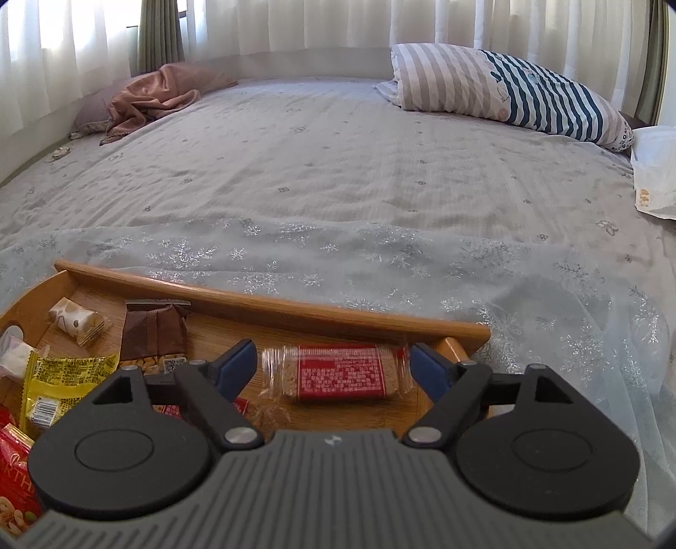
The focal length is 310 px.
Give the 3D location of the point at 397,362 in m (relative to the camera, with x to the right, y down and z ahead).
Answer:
(0.037, 0.055, 0.176)

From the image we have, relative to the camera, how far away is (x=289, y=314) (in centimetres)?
19.0

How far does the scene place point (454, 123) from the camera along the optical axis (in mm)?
652

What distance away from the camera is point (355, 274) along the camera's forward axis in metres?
0.244

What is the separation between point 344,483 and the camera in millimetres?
44

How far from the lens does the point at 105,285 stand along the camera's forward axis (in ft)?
0.699

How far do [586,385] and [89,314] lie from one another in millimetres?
352

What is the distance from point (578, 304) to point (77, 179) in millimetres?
783

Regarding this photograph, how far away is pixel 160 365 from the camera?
0.163 meters

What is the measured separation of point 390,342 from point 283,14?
4.653 feet

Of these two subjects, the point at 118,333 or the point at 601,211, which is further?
the point at 601,211

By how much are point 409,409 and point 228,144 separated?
0.511m

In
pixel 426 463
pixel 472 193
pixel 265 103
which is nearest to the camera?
pixel 426 463

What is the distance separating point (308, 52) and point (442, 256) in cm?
128.0

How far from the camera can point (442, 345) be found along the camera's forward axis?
17.5 cm

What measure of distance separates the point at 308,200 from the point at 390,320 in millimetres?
195

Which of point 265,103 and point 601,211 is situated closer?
point 601,211

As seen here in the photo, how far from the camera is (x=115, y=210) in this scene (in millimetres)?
341

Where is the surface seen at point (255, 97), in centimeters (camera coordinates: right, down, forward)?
(-24.3, -52.9, 85.4)

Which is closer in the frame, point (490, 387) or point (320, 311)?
point (490, 387)

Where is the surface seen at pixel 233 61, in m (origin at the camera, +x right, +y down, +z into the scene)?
(-0.470, -0.963, 1.185)

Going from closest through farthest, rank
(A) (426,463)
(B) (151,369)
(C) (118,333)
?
(A) (426,463) < (B) (151,369) < (C) (118,333)

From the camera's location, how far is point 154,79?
2.872ft
